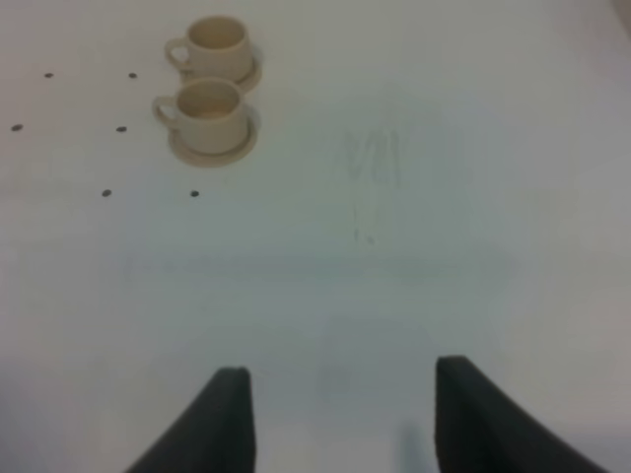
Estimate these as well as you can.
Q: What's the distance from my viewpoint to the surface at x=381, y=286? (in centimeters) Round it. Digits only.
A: 44
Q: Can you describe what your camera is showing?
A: I see two beige cups on saucers standing on a pale, glossy surface with a few small dark spots, and the dark tips of my gripper at the bottom.
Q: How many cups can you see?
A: I can see two cups.
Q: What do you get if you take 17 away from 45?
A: 28
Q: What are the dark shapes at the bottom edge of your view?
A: They are the fingers of my gripper.
